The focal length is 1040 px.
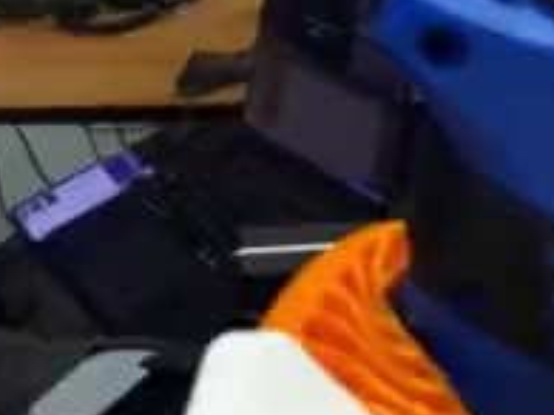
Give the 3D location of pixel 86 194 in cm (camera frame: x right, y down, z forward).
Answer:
(-19.3, -1.5, 117.2)

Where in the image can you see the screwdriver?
[507, 160]

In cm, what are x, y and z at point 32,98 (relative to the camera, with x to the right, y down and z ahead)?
(-38.0, -17.8, 180.2)

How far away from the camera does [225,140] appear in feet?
3.876

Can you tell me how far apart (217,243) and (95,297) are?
0.115m

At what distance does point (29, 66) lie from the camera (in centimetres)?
196.7

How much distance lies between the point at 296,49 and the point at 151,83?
716 millimetres

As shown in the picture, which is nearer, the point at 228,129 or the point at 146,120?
the point at 228,129

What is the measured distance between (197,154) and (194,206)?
10.7 cm

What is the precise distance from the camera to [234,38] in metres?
1.882

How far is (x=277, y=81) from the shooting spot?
111.6cm

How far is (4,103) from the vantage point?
1.814 metres

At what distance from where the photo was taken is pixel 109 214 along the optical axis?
1123 mm

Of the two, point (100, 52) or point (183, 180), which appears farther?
point (100, 52)

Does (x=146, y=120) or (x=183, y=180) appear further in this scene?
(x=146, y=120)

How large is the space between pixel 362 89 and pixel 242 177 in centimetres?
17.9

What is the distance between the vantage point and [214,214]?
1.047 m

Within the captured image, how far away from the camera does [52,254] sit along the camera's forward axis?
108.9 cm
